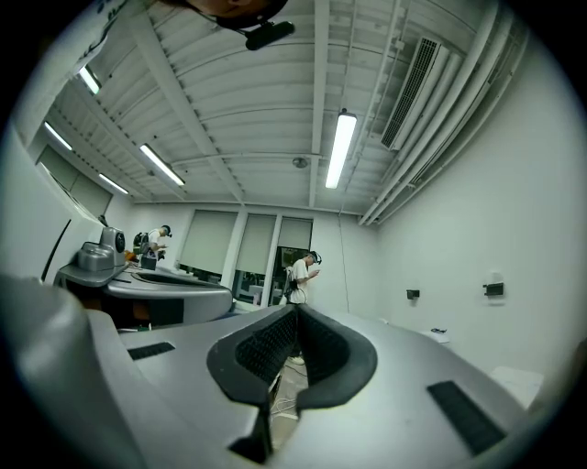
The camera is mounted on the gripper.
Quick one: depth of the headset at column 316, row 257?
I'd say 2.23 m.
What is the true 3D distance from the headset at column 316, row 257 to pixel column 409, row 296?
1.55 m
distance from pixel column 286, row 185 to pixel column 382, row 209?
That's roughly 1.99 m.
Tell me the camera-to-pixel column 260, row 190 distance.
3.05 m.
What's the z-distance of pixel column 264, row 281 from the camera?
Around 2.96 m.
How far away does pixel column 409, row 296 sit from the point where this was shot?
1.61 m or so.
